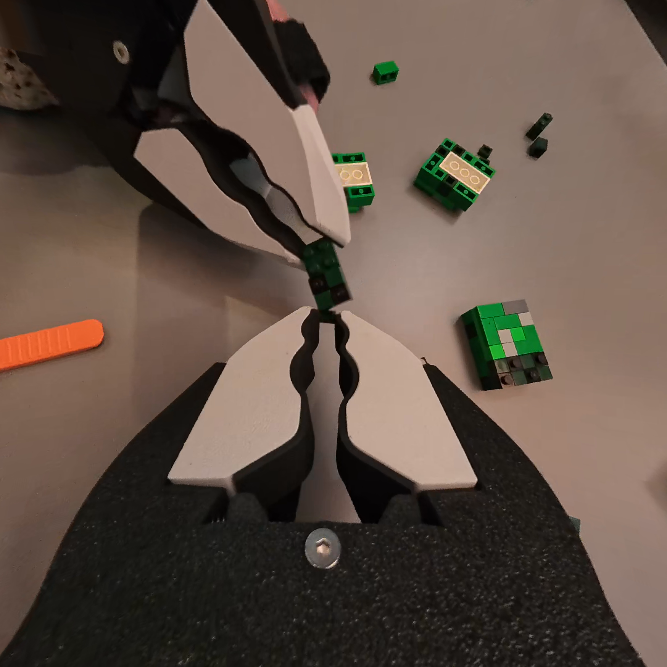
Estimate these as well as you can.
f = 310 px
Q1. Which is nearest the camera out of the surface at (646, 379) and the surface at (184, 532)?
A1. the surface at (184, 532)

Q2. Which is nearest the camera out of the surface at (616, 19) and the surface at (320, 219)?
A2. the surface at (320, 219)

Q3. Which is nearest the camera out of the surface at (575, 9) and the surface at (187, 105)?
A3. the surface at (187, 105)

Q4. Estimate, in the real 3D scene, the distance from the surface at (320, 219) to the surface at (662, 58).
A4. roughly 391 mm

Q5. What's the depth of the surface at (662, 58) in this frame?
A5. roughly 285 mm

